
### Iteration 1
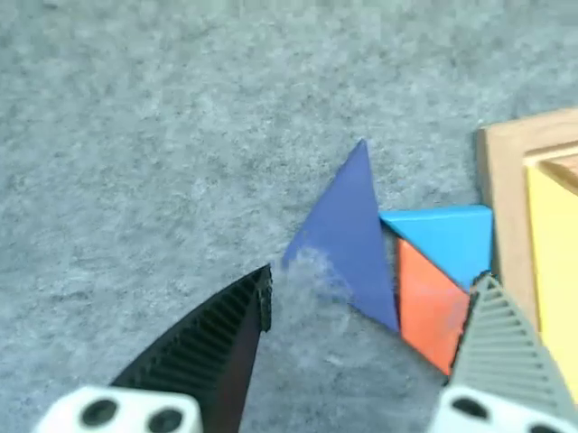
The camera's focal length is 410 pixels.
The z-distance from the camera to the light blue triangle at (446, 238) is 130 mm.

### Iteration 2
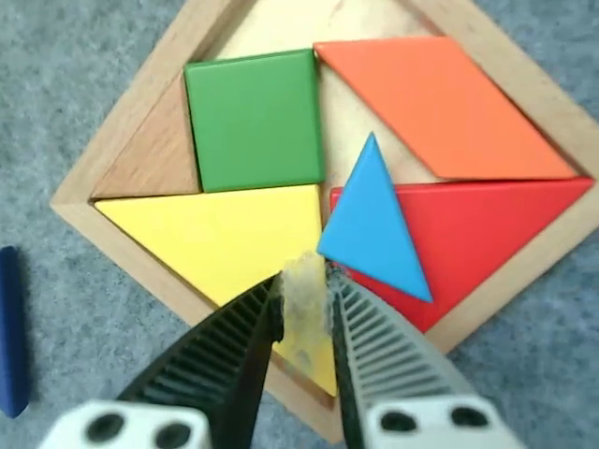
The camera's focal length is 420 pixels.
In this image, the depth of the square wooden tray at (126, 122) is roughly 122 mm.

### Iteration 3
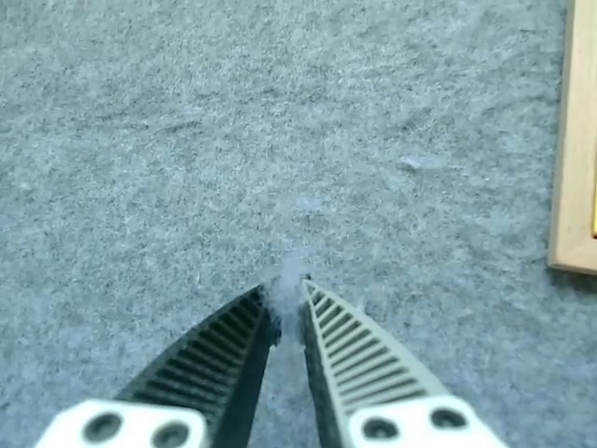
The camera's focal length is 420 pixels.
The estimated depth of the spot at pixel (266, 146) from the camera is 176 mm.
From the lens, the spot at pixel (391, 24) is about 176 mm away.
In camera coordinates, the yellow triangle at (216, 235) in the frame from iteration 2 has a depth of 127 mm.
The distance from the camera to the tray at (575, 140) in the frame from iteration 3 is 139 mm.
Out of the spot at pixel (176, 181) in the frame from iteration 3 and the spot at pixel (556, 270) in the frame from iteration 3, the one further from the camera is the spot at pixel (176, 181) in the frame from iteration 3.
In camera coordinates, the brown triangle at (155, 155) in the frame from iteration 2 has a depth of 123 mm.
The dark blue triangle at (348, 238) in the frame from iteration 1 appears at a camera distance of 134 mm.
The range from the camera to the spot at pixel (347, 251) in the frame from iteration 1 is 135 mm.
